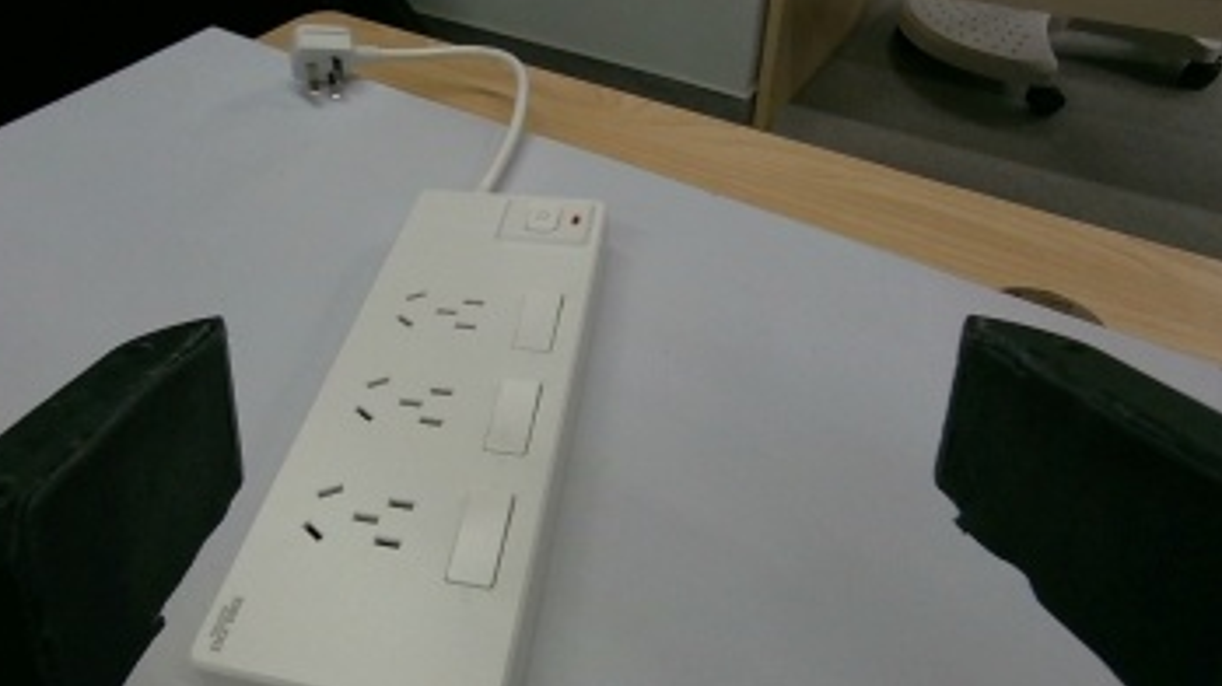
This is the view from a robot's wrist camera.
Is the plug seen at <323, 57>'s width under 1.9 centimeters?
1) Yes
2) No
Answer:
2
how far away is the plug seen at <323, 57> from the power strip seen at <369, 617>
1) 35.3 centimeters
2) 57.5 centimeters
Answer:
1
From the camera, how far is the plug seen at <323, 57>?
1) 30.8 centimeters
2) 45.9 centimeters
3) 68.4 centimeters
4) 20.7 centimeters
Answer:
2
